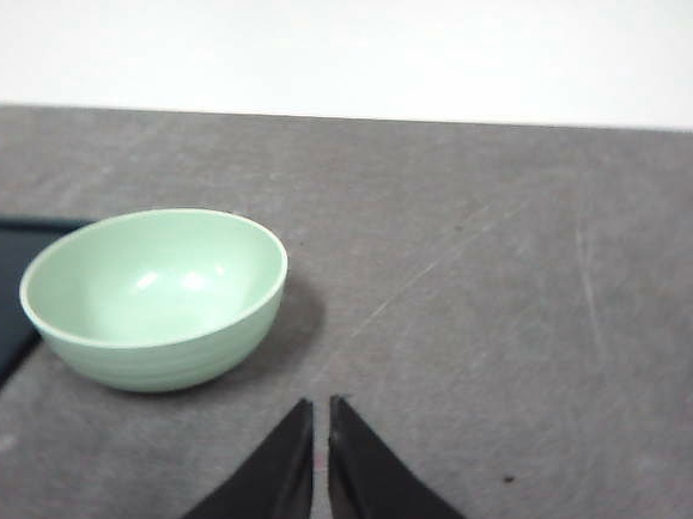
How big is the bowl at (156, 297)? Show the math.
True size ≈ 12.4 cm
Opposite edges: (22, 307), (283, 295)
Size in pixels = sqrt((283 - 22)^2 + (307 - 295)^2) = 261 px
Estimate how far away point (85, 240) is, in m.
0.325
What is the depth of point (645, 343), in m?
0.328
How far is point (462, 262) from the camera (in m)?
0.404
